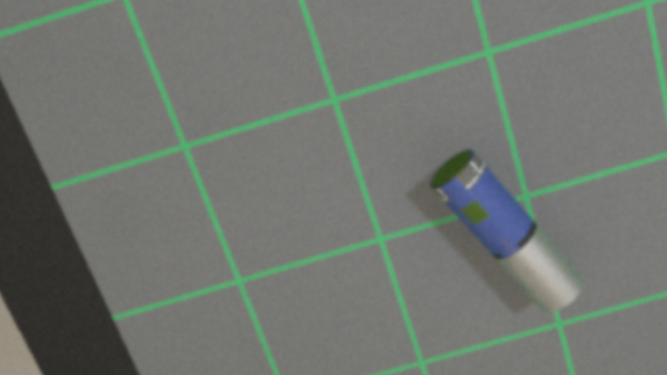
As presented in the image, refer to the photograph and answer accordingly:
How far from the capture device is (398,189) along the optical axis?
336 mm

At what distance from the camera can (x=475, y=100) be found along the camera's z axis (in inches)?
12.76

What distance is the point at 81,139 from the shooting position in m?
0.330

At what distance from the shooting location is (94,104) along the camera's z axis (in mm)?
326

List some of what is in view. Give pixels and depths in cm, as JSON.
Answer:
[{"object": "battery", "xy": [506, 231], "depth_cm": 32.0}]

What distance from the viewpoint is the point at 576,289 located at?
330mm

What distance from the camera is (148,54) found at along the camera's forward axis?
0.319 metres
